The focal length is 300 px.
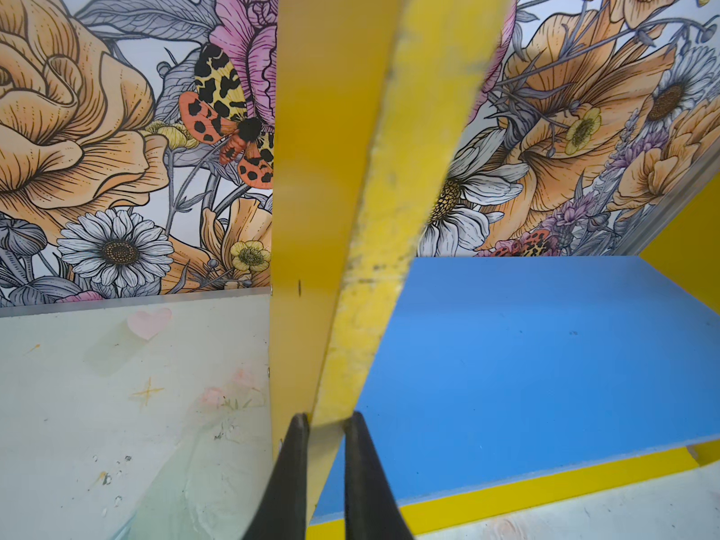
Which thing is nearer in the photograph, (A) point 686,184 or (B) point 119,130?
(B) point 119,130

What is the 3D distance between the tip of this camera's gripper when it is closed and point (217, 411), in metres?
0.28

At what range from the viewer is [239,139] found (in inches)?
13.22

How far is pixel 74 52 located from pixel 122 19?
0.05 m

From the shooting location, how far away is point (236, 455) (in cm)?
29.7

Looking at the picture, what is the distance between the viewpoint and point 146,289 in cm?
41.6

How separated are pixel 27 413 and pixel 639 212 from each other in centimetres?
104.0

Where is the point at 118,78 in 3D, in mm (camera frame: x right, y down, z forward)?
(-233, -173, 262)

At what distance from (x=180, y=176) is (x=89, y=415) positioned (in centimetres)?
25.7

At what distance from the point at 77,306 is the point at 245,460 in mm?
312

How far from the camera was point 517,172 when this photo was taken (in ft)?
1.68

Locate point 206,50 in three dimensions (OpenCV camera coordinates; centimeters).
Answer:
(-15.0, -20.0, 27.5)

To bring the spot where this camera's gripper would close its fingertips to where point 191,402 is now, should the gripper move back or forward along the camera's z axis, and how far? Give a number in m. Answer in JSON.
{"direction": "forward", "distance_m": 0.225}

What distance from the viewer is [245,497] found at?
0.904 feet

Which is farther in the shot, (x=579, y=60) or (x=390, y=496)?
(x=579, y=60)

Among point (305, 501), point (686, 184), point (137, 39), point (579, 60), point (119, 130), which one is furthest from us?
point (686, 184)

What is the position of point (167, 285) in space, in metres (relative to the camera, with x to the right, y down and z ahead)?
(-0.288, 0.022, 0.424)

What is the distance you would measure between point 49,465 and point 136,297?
20.6 centimetres

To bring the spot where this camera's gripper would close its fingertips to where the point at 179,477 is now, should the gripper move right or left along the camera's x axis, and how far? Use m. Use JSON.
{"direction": "left", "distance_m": 0.158}

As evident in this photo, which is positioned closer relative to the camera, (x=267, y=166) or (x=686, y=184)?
(x=267, y=166)

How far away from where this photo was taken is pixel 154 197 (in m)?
0.34

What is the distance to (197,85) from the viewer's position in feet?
0.95

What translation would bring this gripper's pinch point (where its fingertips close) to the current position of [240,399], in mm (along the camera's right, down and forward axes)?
(-126, 89, 241)

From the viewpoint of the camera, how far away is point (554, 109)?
18.01 inches

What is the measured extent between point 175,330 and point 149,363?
0.155 ft

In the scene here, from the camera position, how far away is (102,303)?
38.7 centimetres

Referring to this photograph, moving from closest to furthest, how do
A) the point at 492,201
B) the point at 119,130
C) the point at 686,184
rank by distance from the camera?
the point at 119,130, the point at 492,201, the point at 686,184
